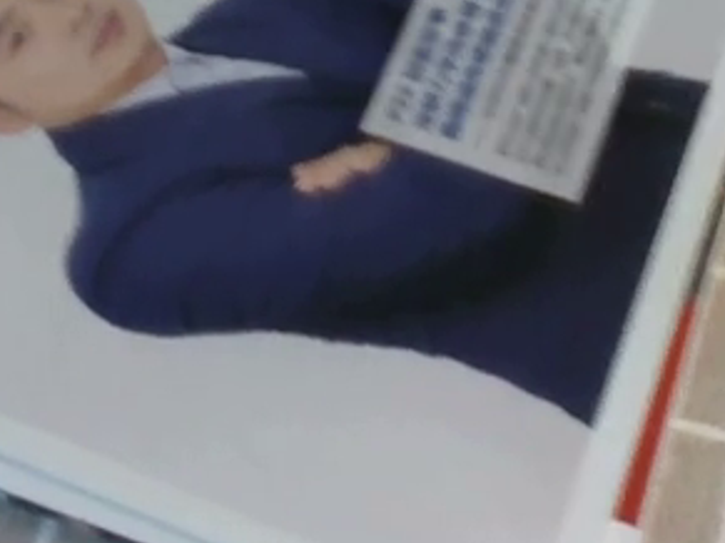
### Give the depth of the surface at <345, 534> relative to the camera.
The range from the camera to the surface at <345, 534> is 30.3 cm.

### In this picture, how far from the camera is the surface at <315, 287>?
The z-distance from the camera to the surface at <315, 287> is 32.7 cm.

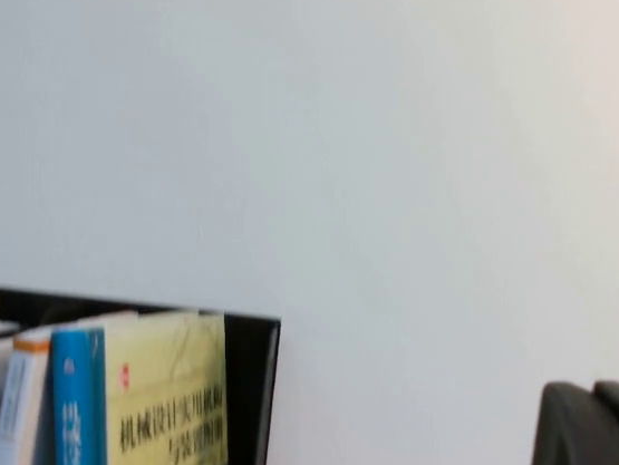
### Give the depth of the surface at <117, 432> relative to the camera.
The range from the camera to the surface at <117, 432> is 37.2 cm.

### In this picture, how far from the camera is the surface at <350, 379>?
The z-distance from the camera to the surface at <350, 379> is 58.7 cm.

